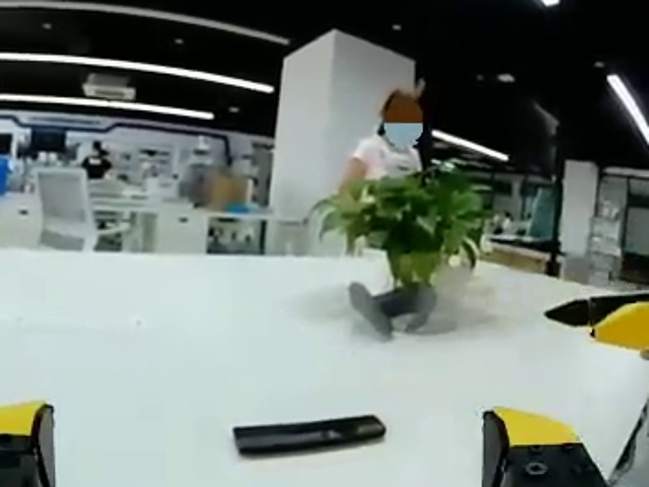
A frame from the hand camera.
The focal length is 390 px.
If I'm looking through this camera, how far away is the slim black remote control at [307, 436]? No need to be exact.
roughly 34 cm

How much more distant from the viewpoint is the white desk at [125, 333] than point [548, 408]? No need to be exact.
roughly 10 cm

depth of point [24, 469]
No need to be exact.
roughly 6 cm

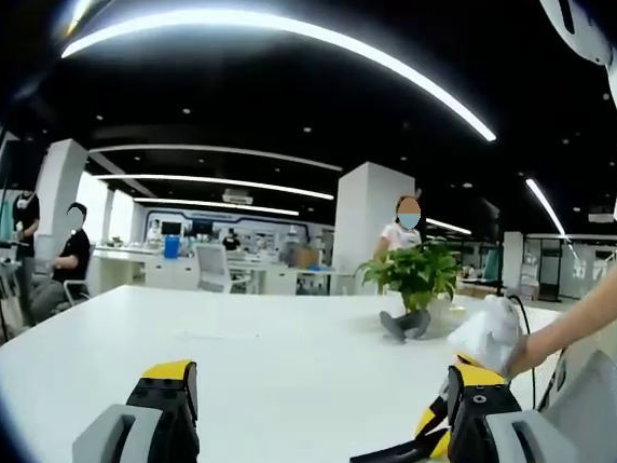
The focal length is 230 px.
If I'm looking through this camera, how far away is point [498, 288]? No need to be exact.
roughly 126 cm

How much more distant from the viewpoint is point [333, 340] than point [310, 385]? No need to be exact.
roughly 24 cm

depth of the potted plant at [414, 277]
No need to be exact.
roughly 66 cm

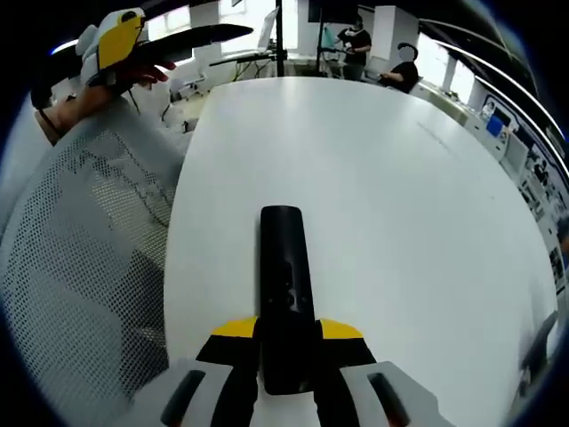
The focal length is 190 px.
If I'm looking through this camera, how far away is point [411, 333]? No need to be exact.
roughly 11 cm

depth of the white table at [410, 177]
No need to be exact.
roughly 22 cm

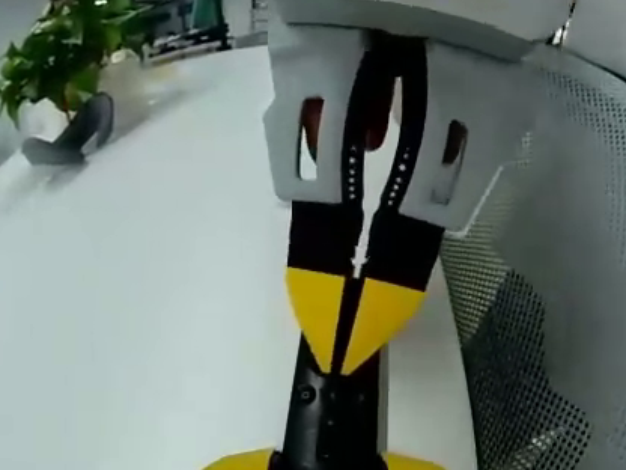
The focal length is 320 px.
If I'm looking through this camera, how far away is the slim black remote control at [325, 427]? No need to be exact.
roughly 10 cm

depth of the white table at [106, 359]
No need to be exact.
roughly 15 cm

